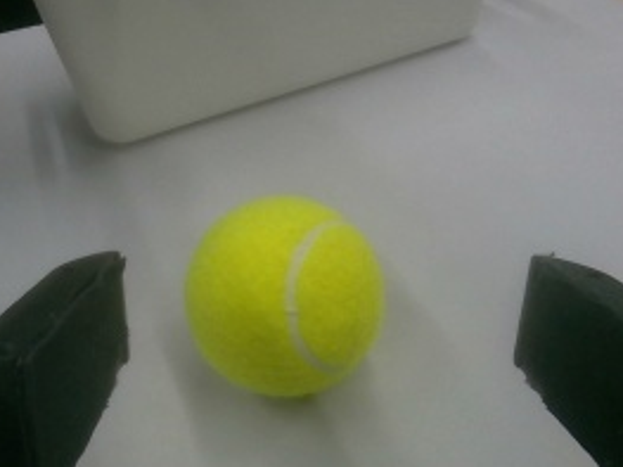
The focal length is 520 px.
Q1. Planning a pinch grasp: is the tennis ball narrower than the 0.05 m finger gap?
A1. no

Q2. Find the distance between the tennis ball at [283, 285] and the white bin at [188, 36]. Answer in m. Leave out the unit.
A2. 0.173

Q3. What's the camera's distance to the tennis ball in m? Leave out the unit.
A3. 0.144

